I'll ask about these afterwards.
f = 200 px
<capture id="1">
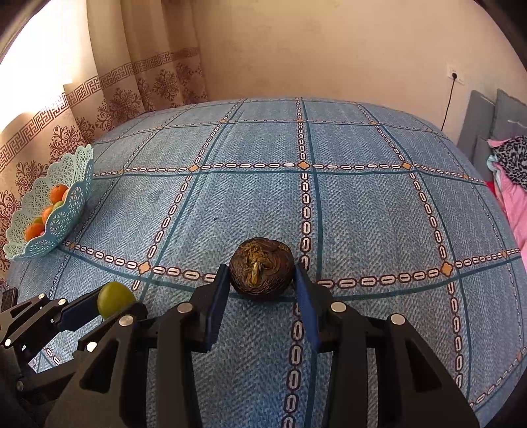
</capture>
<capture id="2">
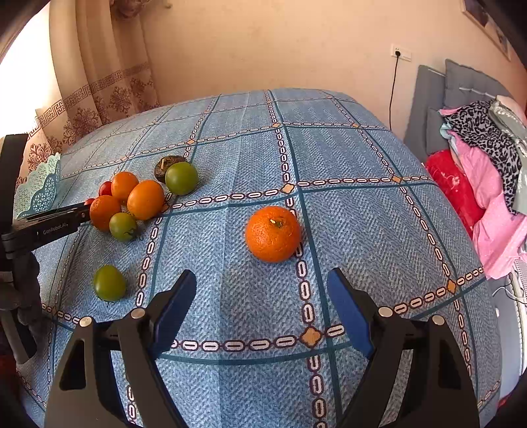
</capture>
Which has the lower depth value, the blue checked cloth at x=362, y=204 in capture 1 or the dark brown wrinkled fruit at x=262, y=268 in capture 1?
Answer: The dark brown wrinkled fruit.
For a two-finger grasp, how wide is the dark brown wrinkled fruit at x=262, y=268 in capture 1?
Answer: 3.9cm.
